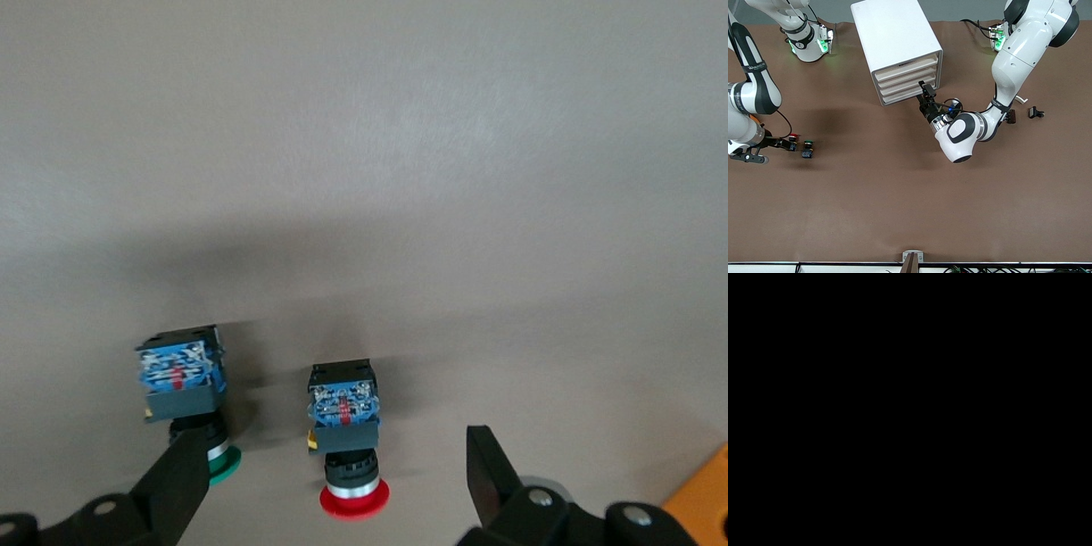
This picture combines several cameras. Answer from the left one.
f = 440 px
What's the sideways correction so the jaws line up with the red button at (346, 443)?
0.1 cm right

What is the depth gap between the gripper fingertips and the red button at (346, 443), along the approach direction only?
6.0 cm

